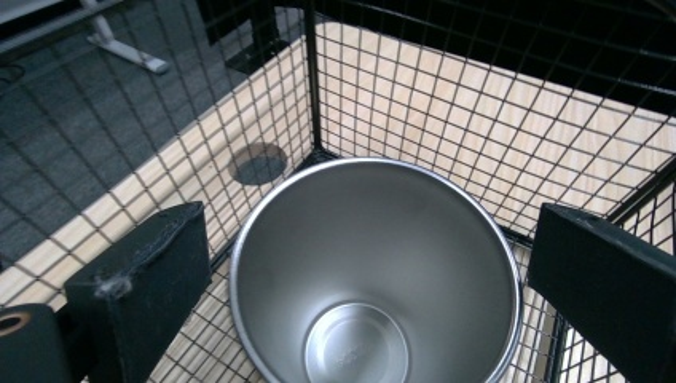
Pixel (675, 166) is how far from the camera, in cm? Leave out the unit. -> 15.3
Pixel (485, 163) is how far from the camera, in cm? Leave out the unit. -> 29.6
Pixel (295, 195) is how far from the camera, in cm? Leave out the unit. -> 12.6
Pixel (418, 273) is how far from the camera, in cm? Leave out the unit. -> 14.9
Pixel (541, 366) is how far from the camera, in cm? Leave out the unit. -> 19.7
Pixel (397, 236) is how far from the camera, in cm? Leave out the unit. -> 14.8
